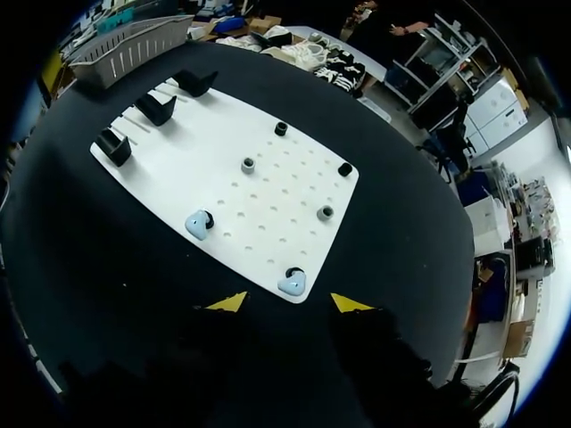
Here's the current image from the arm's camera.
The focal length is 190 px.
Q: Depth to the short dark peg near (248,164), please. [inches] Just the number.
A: 6.2
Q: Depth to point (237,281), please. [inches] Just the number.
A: 5.5
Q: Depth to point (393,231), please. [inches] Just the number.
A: 8.0
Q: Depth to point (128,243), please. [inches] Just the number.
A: 4.7
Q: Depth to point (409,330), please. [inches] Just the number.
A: 6.8
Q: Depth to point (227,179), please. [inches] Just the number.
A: 6.1
